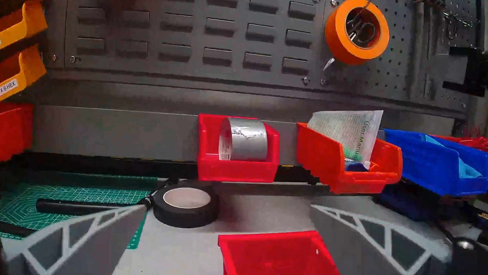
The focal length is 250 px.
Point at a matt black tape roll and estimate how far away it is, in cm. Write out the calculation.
Pixel: (189, 203)
Edge pixels: (153, 208), (218, 201)
Apparent size = √((218 − 153)² + (208 − 201)²) = 65 px
True size ≈ 10.4 cm
Depth = focal length × true size ÷ apparent size = 250 × 10.4 ÷ 65 = 40.0 cm
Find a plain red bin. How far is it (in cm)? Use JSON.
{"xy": [272, 269], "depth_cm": 24.7}
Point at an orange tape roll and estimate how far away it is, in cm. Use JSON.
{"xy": [346, 52], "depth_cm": 41.6}
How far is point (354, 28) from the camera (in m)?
0.439
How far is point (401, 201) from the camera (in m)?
0.478
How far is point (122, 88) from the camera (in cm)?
44.2
